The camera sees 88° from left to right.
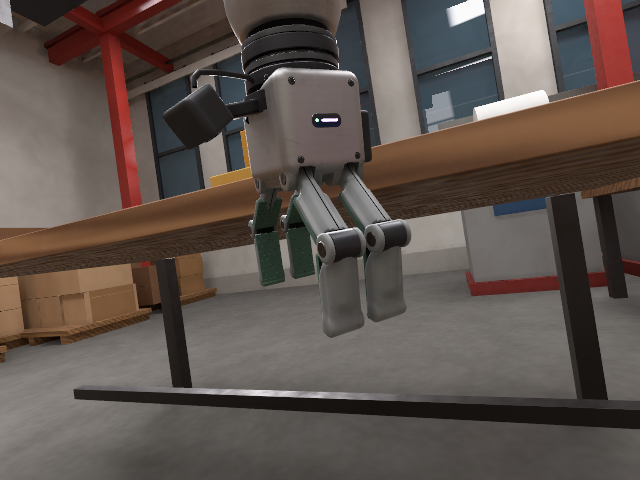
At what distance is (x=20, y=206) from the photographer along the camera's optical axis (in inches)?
215.99

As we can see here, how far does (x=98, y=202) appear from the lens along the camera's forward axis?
6728mm

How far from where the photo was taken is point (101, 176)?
6.867 metres

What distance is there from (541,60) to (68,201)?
8208mm

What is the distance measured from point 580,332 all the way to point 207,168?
684.8cm

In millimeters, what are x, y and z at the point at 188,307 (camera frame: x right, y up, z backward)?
(-2141, -1099, -5381)

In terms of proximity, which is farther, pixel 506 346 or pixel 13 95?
pixel 13 95

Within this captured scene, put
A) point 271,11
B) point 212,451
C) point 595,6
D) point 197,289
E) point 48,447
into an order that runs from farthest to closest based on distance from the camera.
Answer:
point 197,289
point 595,6
point 48,447
point 212,451
point 271,11

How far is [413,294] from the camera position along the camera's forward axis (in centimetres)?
364.2

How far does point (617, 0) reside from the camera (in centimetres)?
342.0

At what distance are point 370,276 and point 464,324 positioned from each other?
7.750 ft

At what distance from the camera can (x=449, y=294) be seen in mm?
3356

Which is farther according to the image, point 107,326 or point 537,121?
point 107,326

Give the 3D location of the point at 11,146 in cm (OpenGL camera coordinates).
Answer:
(-512.5, 155.3, -548.9)

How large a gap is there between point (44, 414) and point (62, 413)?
4.61 inches

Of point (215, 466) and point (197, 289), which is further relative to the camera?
point (197, 289)

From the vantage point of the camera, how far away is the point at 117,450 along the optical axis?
4.242 ft

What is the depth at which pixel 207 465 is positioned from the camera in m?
1.113

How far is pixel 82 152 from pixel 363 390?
7.471 m

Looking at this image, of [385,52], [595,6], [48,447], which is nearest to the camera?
[48,447]

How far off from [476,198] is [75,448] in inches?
69.45

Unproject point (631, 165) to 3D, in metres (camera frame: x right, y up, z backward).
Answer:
(0.489, 0.117, -0.519)

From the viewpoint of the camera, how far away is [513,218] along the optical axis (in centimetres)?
301.3
